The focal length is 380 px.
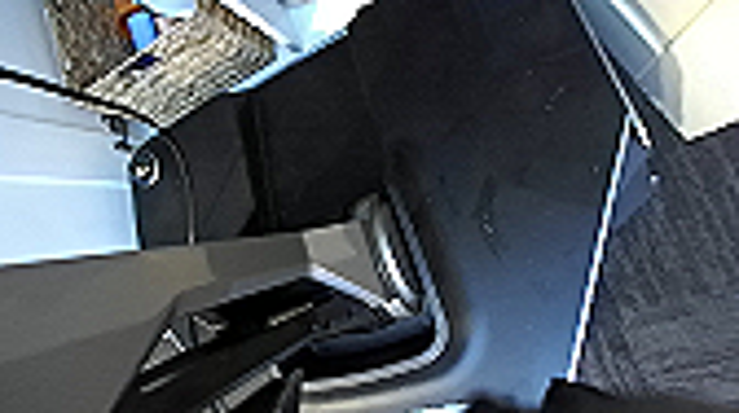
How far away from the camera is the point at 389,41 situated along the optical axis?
460 mm

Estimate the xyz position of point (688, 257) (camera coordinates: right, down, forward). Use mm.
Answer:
(503, 72, 581)

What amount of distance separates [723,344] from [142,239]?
0.89 m

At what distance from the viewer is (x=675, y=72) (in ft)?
1.46

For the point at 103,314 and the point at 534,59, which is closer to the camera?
the point at 103,314

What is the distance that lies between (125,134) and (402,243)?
2.120 ft

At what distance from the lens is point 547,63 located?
1.258ft

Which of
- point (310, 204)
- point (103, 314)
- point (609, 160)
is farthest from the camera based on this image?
point (310, 204)

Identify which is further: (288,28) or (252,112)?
(288,28)

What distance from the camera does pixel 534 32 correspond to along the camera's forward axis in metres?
0.39

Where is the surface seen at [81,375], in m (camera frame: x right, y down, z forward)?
(-0.090, 0.054, 0.124)

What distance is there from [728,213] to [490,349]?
0.48 meters

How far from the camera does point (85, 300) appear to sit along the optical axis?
132 mm

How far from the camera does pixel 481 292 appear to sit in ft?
1.25

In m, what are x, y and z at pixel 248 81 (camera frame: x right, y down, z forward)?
(-0.218, -0.254, 0.755)

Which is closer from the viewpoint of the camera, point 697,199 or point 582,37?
point 582,37

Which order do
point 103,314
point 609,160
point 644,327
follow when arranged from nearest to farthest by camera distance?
1. point 103,314
2. point 609,160
3. point 644,327

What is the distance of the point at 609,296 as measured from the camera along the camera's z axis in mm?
620

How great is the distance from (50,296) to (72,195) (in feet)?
2.06

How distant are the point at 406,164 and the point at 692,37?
315mm

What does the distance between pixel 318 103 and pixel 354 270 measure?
30.8 centimetres

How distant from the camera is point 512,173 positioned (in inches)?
15.16

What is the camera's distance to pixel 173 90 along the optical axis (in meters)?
0.70
